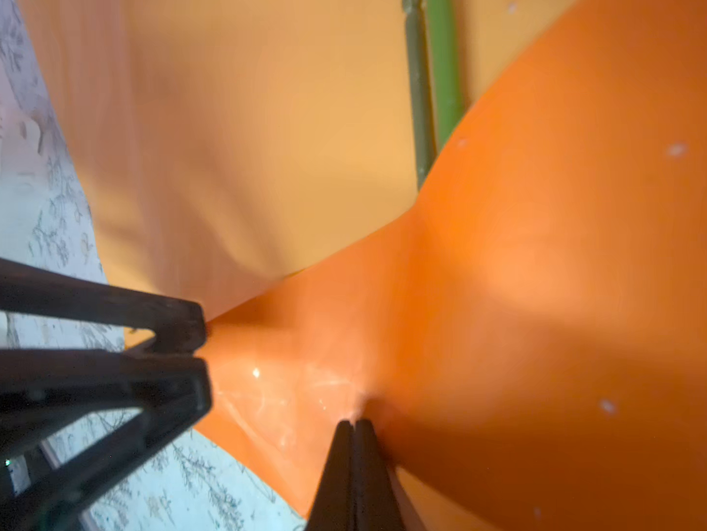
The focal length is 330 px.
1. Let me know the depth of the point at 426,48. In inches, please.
Roughly 2.9 inches.
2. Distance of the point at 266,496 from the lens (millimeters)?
Roughly 129 millimeters.
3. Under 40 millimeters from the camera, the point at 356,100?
No.
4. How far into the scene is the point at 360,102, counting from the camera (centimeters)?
Roughly 8.2 centimeters.
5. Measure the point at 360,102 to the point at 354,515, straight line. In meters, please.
Roughly 0.086 meters.
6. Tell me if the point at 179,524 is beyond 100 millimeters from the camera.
Yes.
